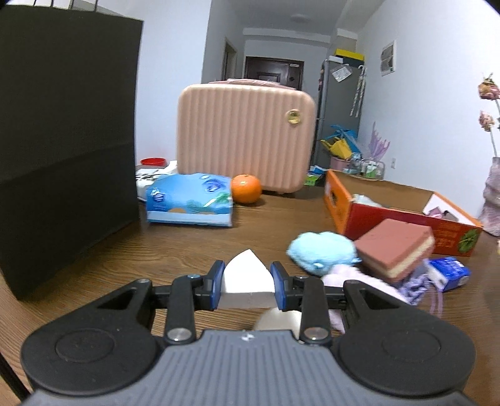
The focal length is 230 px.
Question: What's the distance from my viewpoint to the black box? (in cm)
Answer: about 19.7 centimeters

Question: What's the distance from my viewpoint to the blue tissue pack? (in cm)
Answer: about 33.8 centimeters

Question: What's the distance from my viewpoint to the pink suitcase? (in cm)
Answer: about 47.7 centimeters

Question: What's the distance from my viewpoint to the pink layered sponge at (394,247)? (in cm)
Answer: about 22.2 centimeters

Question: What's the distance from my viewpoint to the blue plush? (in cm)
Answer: about 26.2 centimeters

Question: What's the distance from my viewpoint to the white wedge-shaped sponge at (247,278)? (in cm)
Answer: about 13.5 centimeters

